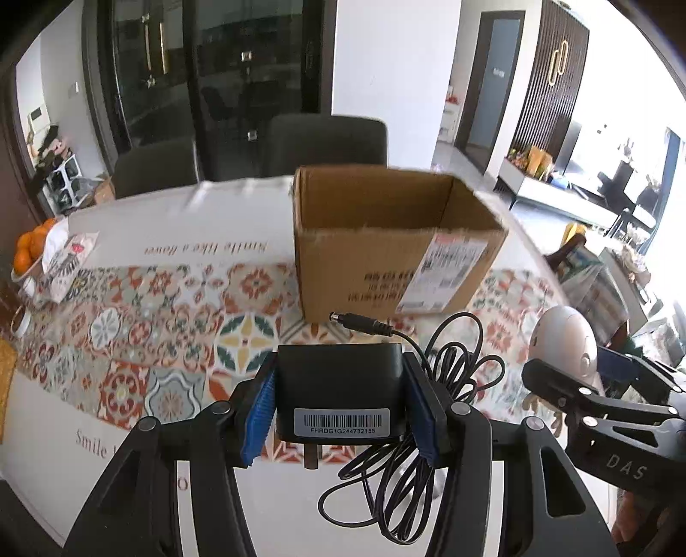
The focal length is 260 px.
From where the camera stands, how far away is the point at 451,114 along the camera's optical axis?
2698mm

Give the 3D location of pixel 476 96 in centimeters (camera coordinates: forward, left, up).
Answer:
(236.9, -176.7, 252.3)

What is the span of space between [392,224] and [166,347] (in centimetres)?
39.2

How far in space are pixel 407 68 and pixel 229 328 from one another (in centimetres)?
139.1

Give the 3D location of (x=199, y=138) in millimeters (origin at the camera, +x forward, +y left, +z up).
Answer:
(1244, 861, 937)

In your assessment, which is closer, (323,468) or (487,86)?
(323,468)

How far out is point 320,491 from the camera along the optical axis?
218 mm

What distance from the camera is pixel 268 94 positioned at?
43.49 inches

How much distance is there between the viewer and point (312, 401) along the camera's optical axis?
0.306 feet

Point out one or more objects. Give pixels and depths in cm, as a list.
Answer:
- black power adapter [340, 392]: 9.3 cm
- open cardboard box [395, 249]: 25.5 cm

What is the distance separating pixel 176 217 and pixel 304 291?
42.3 centimetres

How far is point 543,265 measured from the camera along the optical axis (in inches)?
17.90

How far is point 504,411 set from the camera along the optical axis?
0.273 meters

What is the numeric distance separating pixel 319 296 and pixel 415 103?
1339 millimetres

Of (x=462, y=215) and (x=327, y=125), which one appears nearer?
(x=462, y=215)

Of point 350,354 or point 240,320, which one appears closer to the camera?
point 350,354

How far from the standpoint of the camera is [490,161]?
7.349 ft

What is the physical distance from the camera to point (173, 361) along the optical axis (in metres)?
0.296
